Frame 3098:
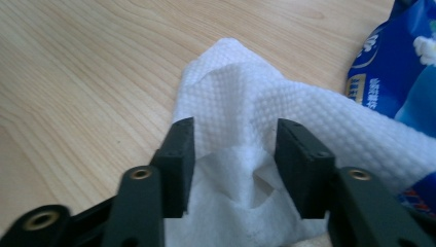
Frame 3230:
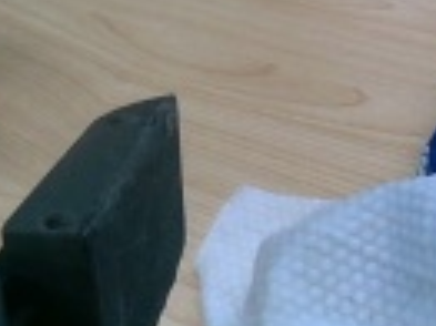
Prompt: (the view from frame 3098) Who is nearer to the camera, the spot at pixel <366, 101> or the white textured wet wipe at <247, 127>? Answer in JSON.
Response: {"value": "white textured wet wipe at <247, 127>"}

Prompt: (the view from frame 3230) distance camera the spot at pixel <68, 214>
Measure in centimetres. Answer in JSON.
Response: {"value_cm": 7.4}

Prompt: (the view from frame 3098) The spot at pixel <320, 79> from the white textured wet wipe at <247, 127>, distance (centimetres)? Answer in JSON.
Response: {"value_cm": 7.8}

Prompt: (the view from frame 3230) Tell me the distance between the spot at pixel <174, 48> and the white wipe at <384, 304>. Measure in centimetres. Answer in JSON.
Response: {"value_cm": 18.1}

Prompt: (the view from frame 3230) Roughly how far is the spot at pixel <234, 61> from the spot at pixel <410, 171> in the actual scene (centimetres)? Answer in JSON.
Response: {"value_cm": 9.6}

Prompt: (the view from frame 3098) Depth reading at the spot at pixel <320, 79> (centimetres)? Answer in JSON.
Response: {"value_cm": 14.4}

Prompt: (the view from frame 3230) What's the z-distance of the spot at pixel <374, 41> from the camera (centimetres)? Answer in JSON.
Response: {"value_cm": 29.8}

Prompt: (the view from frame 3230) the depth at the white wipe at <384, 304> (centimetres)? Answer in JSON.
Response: {"value_cm": 16.4}

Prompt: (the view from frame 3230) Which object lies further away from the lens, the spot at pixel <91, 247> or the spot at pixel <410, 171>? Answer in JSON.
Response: {"value": "spot at pixel <410, 171>"}

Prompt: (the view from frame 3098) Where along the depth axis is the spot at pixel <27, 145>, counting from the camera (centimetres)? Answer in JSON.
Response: {"value_cm": 11.2}

